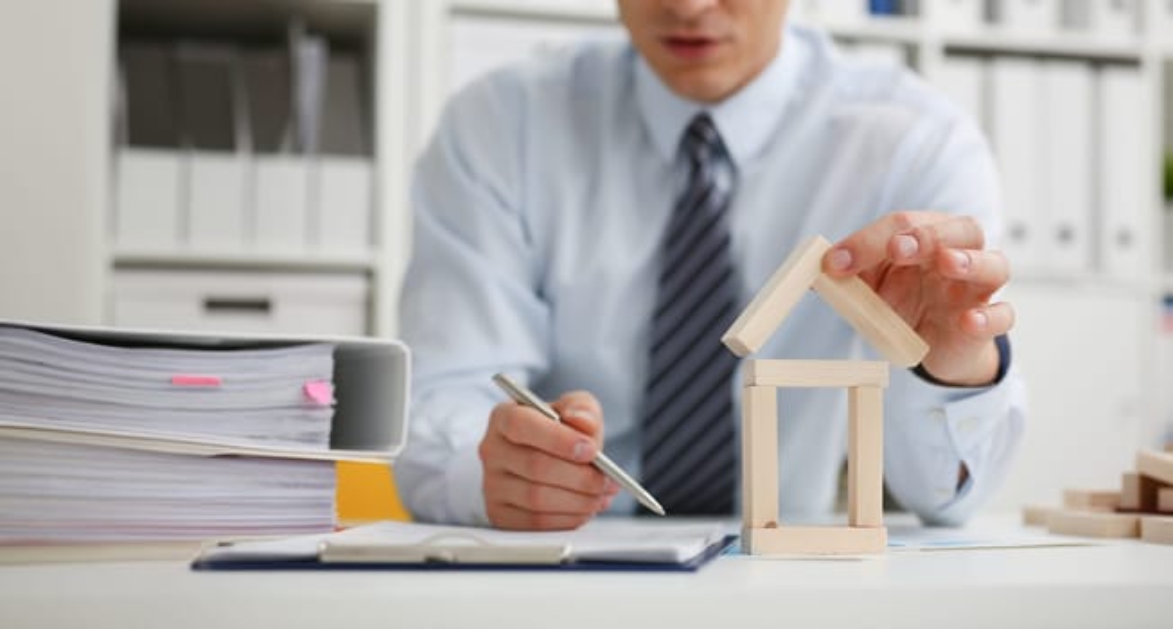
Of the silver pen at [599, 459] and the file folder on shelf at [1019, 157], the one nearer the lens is the silver pen.
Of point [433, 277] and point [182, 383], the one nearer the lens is point [182, 383].
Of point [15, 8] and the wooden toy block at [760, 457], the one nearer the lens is the wooden toy block at [760, 457].
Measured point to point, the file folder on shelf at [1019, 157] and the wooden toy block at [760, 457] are 1.58m apart.
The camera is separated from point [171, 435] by 1.08m.
